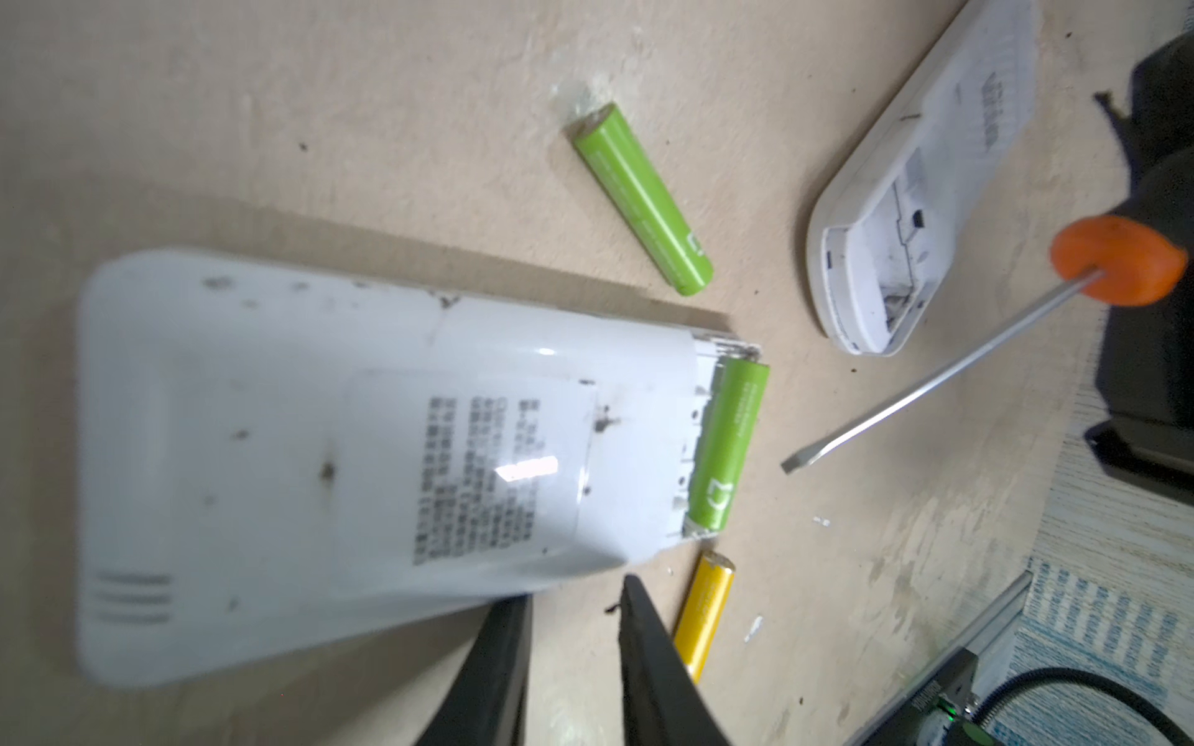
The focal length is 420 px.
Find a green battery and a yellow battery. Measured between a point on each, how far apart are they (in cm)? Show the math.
Green battery: pixel (607, 143), depth: about 8.0 cm
Yellow battery: pixel (715, 568), depth: about 12.7 cm
Gap across the image: about 10.5 cm
Depth gap = 12.7 - 8.0 = 4.7 cm
Distance = sqrt(gap across the image^2 + depth gap^2) = sqrt(10.5^2 + 4.7^2) = 11.5 cm
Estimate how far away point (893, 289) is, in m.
0.13
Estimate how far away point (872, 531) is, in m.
0.20
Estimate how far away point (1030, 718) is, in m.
0.47
